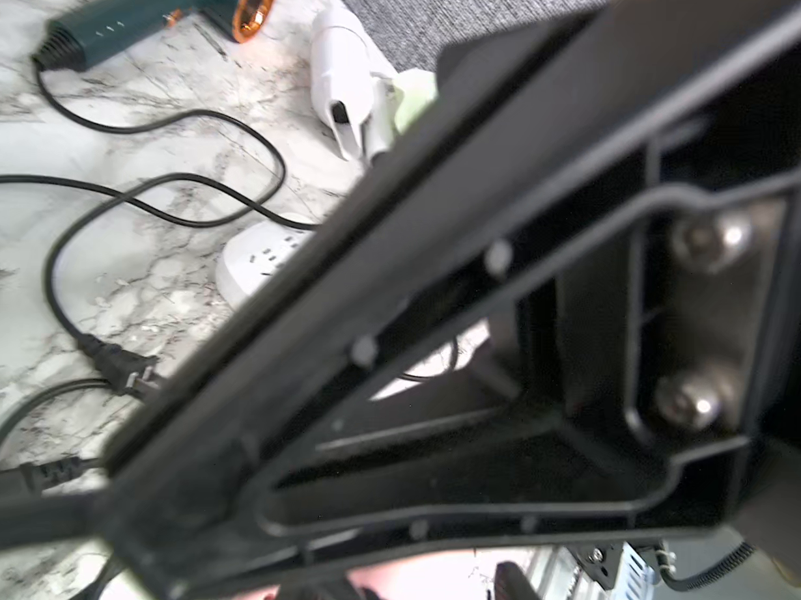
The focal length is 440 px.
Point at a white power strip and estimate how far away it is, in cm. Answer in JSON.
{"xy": [265, 245], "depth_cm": 32.2}
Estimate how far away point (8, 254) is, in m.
0.252
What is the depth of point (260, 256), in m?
0.316
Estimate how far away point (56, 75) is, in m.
0.321
